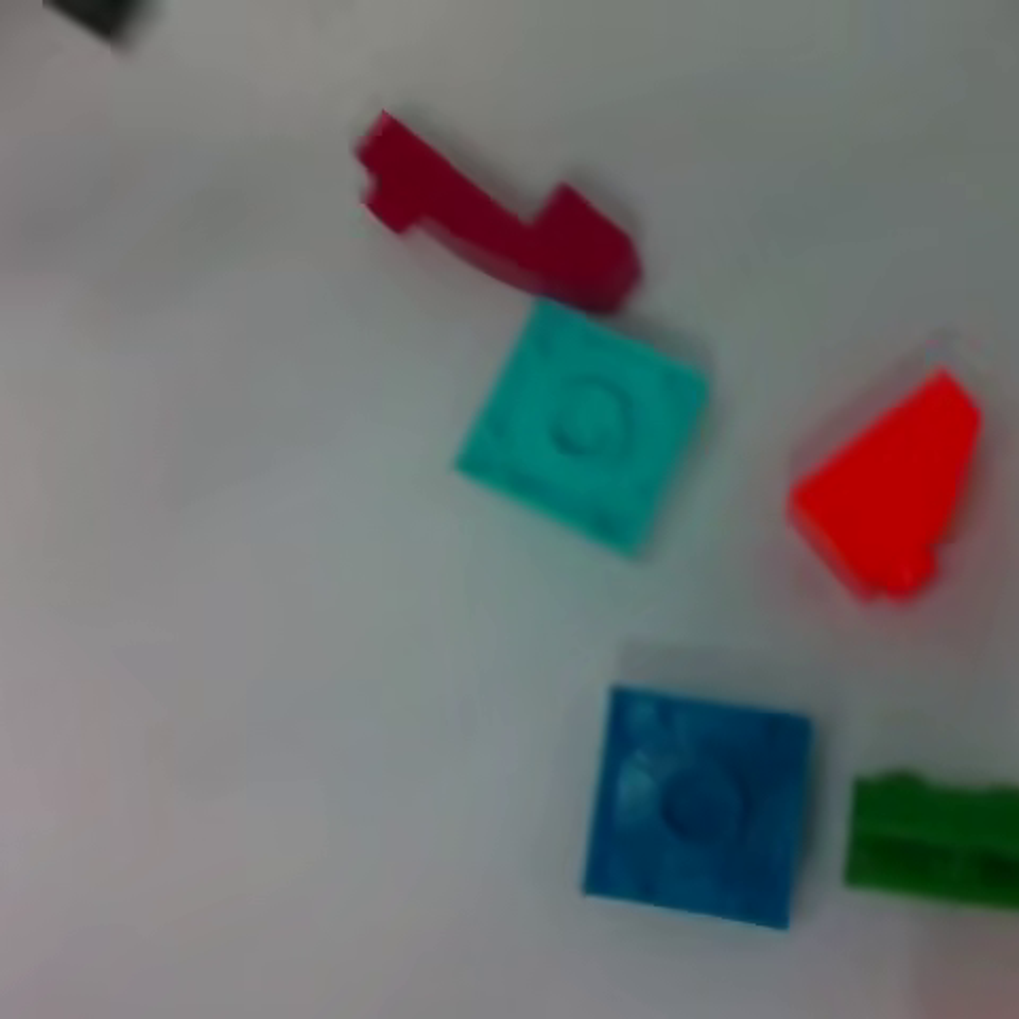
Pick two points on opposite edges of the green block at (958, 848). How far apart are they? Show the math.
True size: about 1.7 cm
Opposite edges: (952, 901), (966, 790)
Size in the image = sqrt((966 - 952)^2 + (901 - 790)^2) = 112 px
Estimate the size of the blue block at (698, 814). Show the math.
True size: about 3.0 cm
Opposite edges: (684, 909), (716, 703)
Size in the image = sqrt((716 - 684)^2 + (909 - 703)^2) = 208 px
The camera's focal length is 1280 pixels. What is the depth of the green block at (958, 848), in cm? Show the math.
Distance = focal length * true size / size in the image = 1280 * 1.7 / 112 = 19.4 cm
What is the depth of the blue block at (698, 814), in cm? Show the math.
Distance = focal length * true size / size in the image = 1280 * 3.0 / 208 = 18.5 cm
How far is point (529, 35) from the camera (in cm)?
23.1
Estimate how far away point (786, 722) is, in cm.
19.4
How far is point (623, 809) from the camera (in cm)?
19.3
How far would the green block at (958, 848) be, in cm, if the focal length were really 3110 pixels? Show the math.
Distance = focal length * true size / size in the image = 3110 * 1.7 / 112 = 47.2 cm
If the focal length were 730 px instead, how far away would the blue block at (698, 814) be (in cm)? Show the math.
Distance = focal length * true size / size in the image = 730 * 3.0 / 208 = 10.5 cm
